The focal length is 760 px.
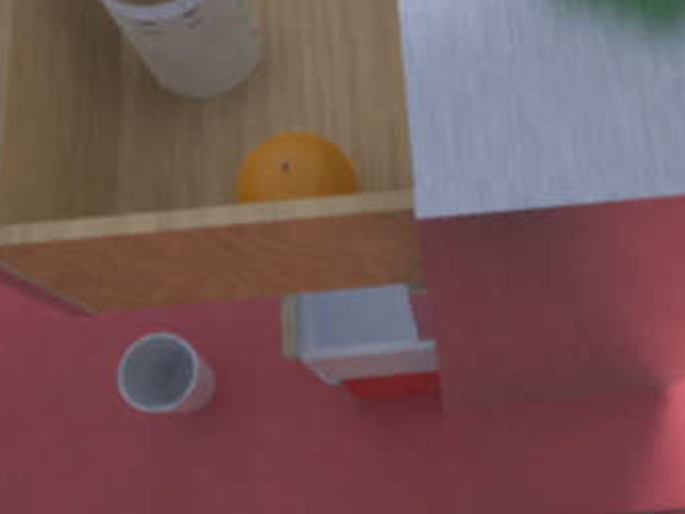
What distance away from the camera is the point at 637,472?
772mm

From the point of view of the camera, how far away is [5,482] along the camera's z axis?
87.2 centimetres

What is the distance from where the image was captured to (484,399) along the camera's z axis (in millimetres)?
755

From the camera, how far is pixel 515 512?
30.71 inches

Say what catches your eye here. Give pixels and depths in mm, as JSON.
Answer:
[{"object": "cup", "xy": [165, 374], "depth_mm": 868}]

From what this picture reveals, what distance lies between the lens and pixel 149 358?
2.714 ft

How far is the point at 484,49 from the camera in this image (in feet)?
0.89
